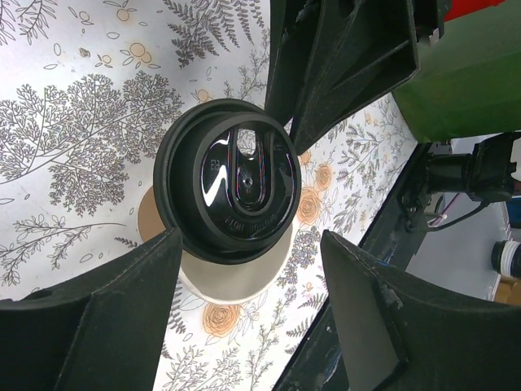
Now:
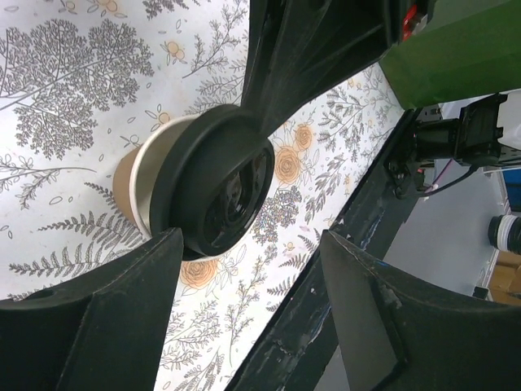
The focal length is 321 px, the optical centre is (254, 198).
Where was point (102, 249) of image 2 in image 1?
hidden
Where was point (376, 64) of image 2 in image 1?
[392, 99]
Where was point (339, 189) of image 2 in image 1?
[355, 226]
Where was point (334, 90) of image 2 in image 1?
[352, 127]
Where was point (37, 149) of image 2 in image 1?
[69, 207]
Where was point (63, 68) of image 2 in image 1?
[97, 123]
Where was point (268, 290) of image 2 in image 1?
[287, 332]
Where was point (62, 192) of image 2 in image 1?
[92, 249]
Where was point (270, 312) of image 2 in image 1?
[288, 354]
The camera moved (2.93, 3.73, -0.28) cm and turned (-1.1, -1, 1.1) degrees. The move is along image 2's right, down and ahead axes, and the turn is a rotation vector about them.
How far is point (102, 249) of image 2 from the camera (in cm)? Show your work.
Same point in image 1: hidden, so can't triangulate
Depth ≈ 24.3 cm
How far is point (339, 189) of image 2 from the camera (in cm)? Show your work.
Same point in image 1: (355, 226)
Lens distortion: small
Corrected for the turn = (355, 226) rotated by (1.1, 1, -1.1) degrees = (362, 218)
Parallax in y = 218 - 189 = 29 px
Pixels from centre = 218 - 198 = 20 px
Depth = (focal length · move down - pixels from centre · move ahead) / parallax = (321 · 3.73 - 20 · (-0.28)) / 29 = (1197.33 - (-5.6)) / 29 = 1202.93 / 29 = 41.5 cm
